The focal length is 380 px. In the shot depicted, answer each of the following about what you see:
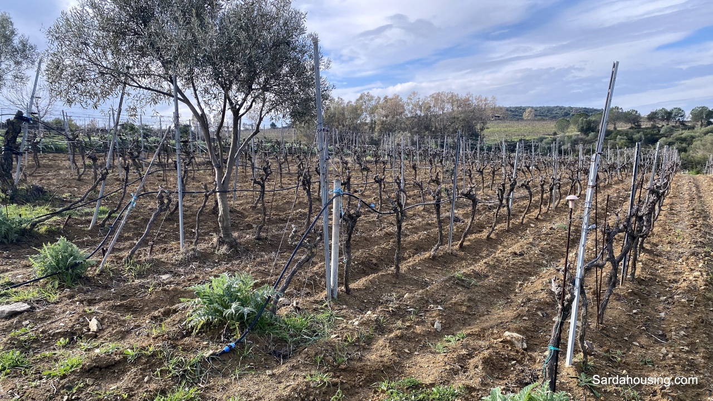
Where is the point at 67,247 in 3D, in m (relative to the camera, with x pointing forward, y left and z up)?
(5.00, 3.81, -0.61)

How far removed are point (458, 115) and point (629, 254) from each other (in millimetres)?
46200

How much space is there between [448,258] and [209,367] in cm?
482

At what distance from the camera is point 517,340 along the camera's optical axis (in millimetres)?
4105

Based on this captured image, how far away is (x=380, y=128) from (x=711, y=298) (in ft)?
153

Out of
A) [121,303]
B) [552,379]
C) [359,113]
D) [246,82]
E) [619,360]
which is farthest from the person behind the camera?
[359,113]

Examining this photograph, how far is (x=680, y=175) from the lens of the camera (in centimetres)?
2919

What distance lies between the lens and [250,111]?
7.27 meters

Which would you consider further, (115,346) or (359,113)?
(359,113)

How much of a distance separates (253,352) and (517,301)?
3646mm

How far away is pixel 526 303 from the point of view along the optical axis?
5145 millimetres

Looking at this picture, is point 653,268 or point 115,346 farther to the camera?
point 653,268

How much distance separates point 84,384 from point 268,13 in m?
5.72

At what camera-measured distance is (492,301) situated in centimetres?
541

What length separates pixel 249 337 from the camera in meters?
3.85

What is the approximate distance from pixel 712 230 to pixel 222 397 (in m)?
12.0

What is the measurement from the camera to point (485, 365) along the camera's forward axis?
3.60m

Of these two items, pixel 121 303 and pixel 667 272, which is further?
pixel 667 272

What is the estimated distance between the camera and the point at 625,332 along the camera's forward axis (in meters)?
4.40

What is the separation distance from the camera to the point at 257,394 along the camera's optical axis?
3174mm

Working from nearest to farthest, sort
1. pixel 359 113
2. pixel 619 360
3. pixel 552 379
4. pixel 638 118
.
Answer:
1. pixel 552 379
2. pixel 619 360
3. pixel 359 113
4. pixel 638 118

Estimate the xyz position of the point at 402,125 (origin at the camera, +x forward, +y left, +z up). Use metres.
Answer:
(51.56, -6.25, 10.19)

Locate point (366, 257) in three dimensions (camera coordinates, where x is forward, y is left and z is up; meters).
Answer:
(6.76, -0.17, -1.01)
